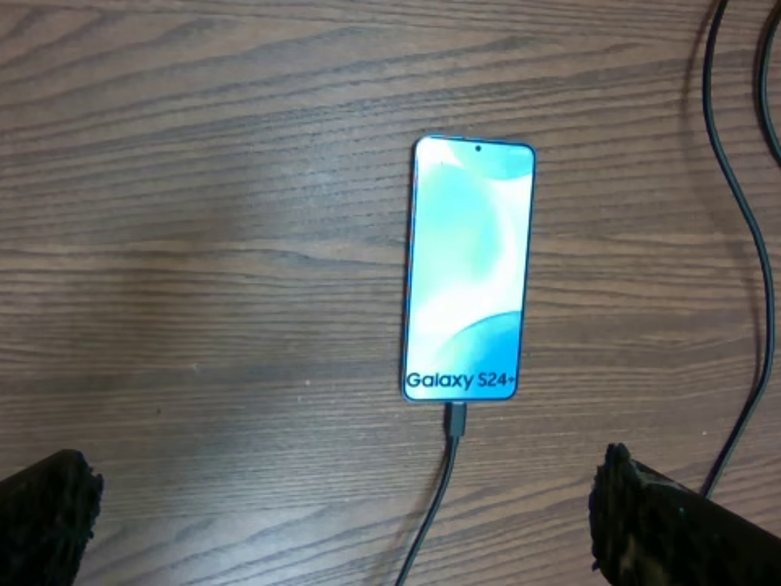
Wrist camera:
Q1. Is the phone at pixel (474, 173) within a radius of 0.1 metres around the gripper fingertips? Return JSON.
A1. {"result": false}

